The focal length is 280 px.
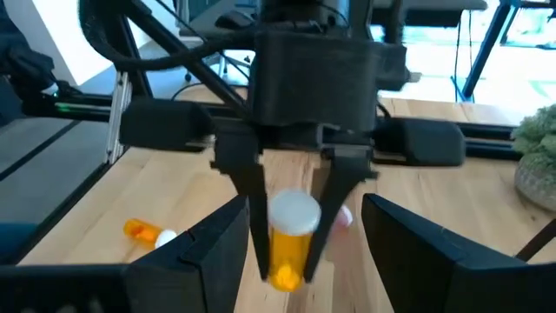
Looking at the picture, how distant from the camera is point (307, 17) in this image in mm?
149

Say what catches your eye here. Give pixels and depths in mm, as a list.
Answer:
- orange bottle (289, 241): 141 mm

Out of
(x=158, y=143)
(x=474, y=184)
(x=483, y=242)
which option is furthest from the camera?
(x=474, y=184)

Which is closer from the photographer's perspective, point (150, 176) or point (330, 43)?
point (330, 43)

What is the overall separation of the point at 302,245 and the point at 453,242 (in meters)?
0.09

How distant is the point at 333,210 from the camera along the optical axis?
157 mm

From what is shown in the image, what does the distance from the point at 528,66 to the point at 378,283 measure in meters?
3.26

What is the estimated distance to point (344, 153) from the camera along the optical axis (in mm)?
158

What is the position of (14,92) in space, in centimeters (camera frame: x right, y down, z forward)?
(-55.3, -13.2, 57.2)

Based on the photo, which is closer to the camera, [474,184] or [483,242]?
[483,242]

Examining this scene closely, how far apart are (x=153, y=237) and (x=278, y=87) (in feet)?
0.96

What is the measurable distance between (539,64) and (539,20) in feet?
1.58

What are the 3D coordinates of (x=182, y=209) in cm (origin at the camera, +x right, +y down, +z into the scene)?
(-13.6, 7.1, 37.6)

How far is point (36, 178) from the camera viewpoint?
5.122 feet

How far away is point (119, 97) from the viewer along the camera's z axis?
45.8cm

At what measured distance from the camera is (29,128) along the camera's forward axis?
1957 millimetres

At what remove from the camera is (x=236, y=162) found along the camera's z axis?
14.8 centimetres

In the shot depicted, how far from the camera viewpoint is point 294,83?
0.11 m
